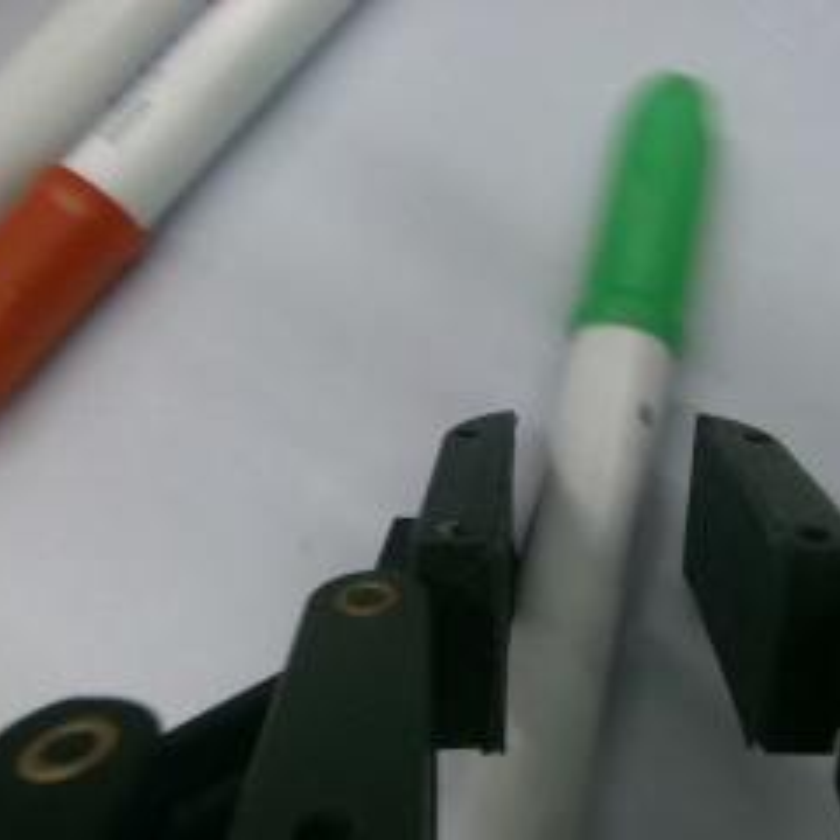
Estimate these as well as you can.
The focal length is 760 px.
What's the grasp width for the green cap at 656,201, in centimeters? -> 1.4
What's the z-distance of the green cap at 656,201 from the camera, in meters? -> 0.119
